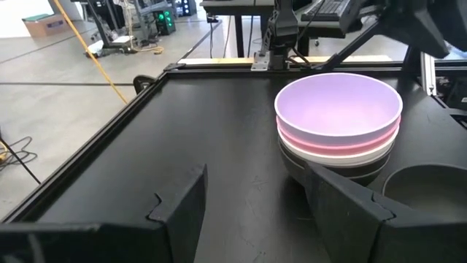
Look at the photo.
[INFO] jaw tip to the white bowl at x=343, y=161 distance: 7.8 inches
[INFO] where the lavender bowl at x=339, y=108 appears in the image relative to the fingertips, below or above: above
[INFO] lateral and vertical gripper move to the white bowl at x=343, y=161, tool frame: right by 4.4 inches; down by 2.6 inches
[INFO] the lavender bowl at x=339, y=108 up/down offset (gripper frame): down by 1.1 inches
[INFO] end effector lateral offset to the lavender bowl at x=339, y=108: right by 5.7 inches
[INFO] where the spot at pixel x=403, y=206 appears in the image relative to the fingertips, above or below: below
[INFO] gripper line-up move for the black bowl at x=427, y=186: right by 9.1 inches; down by 4.2 inches
